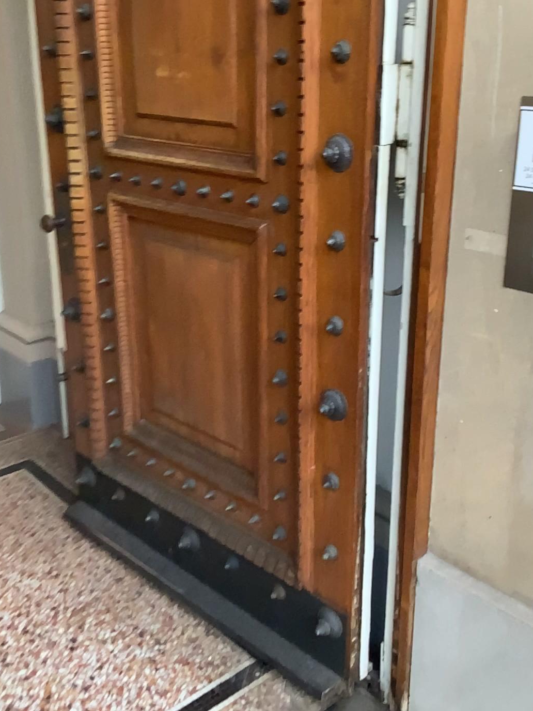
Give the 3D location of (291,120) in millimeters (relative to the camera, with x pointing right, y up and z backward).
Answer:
(54, 515, -1782)

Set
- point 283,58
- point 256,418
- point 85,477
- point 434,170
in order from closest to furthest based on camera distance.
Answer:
point 434,170
point 283,58
point 256,418
point 85,477

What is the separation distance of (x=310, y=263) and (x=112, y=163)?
759mm

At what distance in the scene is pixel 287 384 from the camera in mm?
1989

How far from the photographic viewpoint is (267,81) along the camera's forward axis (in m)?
1.81

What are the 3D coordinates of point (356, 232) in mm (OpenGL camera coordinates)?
(187, 254, -1695)

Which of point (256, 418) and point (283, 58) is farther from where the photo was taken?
point (256, 418)

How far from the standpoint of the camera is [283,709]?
207 centimetres

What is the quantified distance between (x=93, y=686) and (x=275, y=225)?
1.24m

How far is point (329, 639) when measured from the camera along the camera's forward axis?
6.98ft

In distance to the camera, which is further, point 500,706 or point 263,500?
point 263,500

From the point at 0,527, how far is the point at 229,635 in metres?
0.94

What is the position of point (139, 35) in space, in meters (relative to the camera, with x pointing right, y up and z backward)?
(-0.32, 0.82, -2.07)

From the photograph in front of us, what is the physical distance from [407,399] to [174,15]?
1076 millimetres

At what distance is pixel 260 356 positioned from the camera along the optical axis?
205cm

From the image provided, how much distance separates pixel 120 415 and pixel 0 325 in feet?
4.24

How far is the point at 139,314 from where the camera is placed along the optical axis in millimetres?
2385

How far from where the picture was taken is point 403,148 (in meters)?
1.63

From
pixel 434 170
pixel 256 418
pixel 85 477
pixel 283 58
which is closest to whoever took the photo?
pixel 434 170

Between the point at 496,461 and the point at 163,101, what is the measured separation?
120 cm

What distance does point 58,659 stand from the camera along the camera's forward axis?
7.28 feet

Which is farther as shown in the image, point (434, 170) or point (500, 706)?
point (500, 706)

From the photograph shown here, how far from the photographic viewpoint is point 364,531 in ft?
6.28
